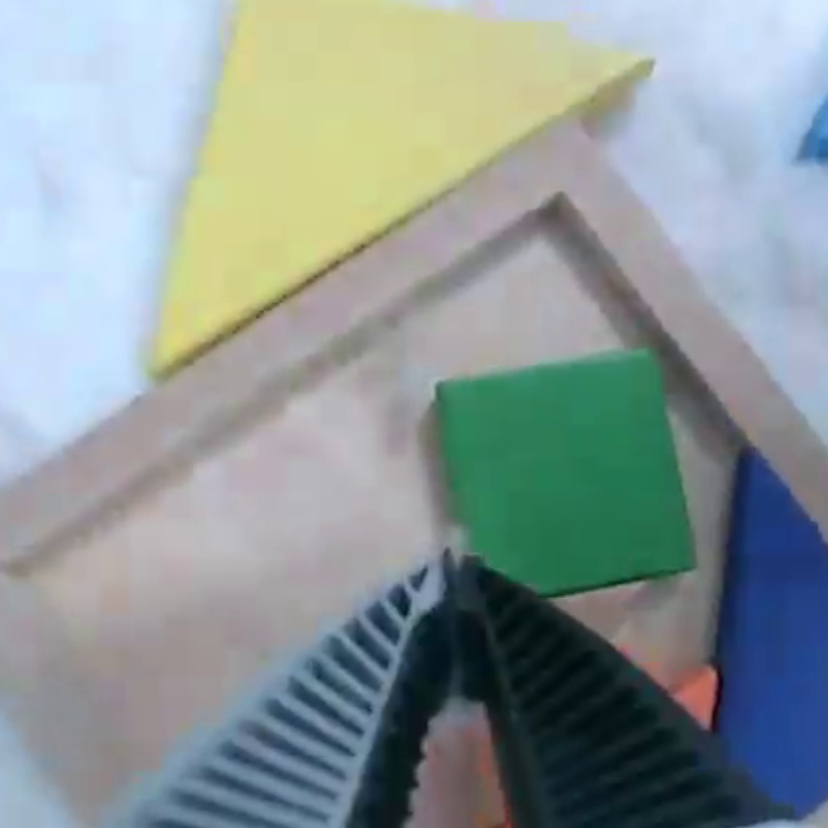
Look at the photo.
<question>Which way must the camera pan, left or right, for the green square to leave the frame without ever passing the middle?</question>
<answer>Left</answer>
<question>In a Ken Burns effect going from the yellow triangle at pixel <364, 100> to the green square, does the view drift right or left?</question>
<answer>Right</answer>
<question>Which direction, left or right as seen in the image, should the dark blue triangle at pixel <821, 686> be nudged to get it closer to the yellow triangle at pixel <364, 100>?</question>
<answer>Left</answer>
